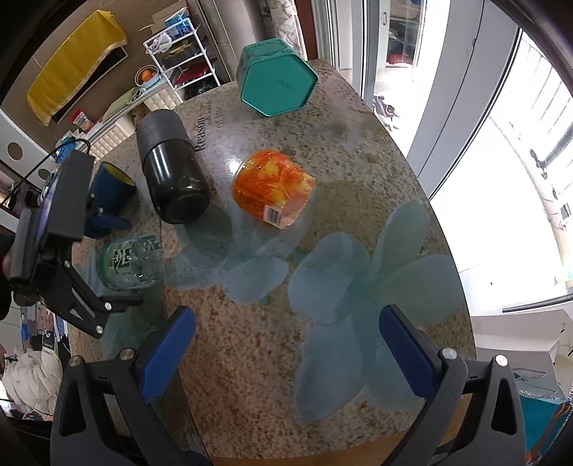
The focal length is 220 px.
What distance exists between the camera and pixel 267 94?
0.242m

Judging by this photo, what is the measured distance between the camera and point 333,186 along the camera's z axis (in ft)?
0.761

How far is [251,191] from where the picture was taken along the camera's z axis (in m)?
0.179

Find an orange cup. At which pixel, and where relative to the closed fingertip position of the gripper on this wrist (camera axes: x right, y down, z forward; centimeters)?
[272,188], offset (-1.4, -8.1, 4.6)

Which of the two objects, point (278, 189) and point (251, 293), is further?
point (251, 293)

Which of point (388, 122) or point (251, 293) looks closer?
point (251, 293)

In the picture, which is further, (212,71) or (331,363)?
(212,71)

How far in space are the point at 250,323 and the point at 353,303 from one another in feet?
0.329

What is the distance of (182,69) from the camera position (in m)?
1.116

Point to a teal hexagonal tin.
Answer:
[277,84]

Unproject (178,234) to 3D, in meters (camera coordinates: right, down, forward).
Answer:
(-0.136, -0.011, 0.247)

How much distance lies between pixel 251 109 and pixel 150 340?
1.102ft

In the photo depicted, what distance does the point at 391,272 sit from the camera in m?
0.195

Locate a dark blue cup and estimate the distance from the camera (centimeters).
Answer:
(111,188), 23.8 centimeters

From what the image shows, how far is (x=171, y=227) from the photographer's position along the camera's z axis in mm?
252

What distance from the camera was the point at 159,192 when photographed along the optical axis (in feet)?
0.649

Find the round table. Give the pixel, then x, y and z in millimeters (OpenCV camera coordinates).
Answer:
[358, 150], at (85, -113, 242)

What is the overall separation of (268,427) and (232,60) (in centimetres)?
168.9

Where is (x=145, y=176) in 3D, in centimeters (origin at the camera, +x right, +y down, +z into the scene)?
(-17.0, -7.9, 21.3)

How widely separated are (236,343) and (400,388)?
0.555 ft

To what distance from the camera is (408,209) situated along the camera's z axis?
0.210 meters
